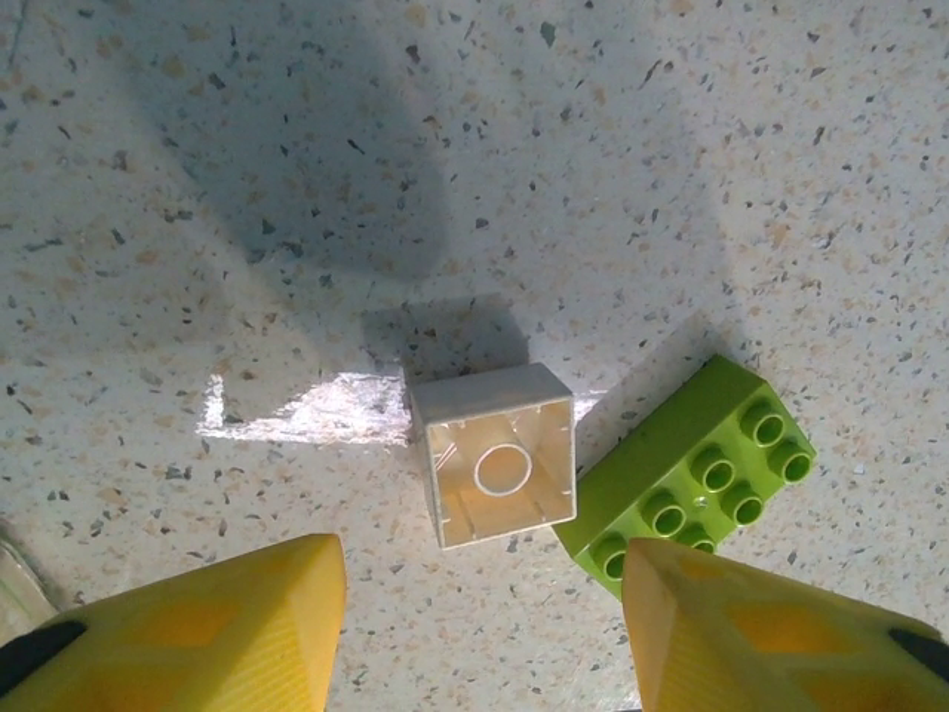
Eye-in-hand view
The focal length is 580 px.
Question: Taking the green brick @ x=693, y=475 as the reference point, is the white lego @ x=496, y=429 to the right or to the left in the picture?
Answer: Left

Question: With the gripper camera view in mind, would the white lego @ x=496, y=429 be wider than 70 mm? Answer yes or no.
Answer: No

